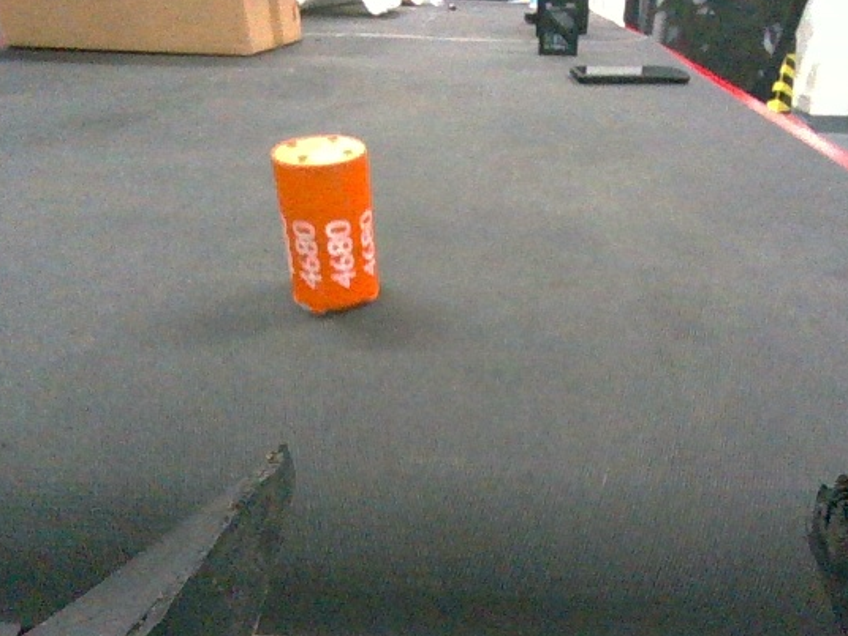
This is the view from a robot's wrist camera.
Q: The orange cap, length end to end? Tell me briefly.
A: It's 8.7 cm long.
Q: Does the orange cap measure wider than 6.2 cm across? Answer yes or no.
A: no
Q: Find the depth of the orange cap. Tell me briefly.
A: 30.3 cm or so.
